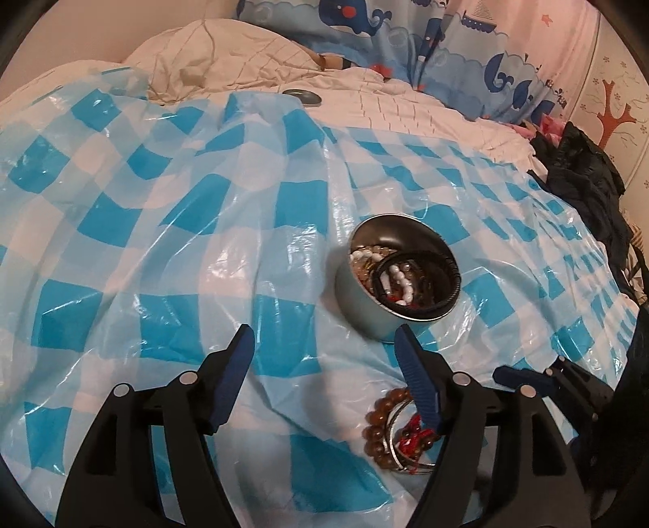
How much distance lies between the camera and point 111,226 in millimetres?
169

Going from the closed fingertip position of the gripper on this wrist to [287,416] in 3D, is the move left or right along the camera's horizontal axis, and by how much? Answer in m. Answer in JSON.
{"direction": "left", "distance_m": 0.021}

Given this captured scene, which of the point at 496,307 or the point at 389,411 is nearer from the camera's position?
the point at 389,411

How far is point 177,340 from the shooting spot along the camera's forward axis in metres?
0.154

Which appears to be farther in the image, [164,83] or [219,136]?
[164,83]

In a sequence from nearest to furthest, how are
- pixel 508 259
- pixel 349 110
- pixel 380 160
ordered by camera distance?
1. pixel 508 259
2. pixel 380 160
3. pixel 349 110

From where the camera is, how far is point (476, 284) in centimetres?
22.5

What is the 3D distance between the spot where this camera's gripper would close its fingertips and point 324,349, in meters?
0.053

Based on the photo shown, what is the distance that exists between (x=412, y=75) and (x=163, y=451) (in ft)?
3.878

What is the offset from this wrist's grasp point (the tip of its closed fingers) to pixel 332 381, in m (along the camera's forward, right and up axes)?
(0.029, 0.007, -0.046)

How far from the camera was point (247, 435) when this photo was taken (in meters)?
0.118

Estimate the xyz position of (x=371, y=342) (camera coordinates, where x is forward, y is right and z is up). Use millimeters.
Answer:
(186, 38, -61)

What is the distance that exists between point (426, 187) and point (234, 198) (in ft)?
0.883

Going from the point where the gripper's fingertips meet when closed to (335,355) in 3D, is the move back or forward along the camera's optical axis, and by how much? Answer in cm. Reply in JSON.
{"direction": "forward", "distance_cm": 4.4}

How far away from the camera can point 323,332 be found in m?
0.183

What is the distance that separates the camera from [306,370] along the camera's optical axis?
0.530 feet

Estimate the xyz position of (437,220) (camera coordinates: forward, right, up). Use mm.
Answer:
(276, 139, 53)

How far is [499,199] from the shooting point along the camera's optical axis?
391mm

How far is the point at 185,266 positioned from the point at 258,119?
0.207 meters

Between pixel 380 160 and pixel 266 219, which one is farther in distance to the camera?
pixel 380 160

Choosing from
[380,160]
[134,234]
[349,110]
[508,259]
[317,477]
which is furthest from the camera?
[349,110]

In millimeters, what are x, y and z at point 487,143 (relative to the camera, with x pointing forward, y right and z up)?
(648, 570, 417)

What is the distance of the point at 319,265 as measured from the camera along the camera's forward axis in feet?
0.641

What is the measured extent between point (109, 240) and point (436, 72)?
1124 millimetres

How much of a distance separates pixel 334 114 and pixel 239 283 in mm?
484

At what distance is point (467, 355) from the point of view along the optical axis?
183 mm

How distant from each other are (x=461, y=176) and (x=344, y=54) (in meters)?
0.753
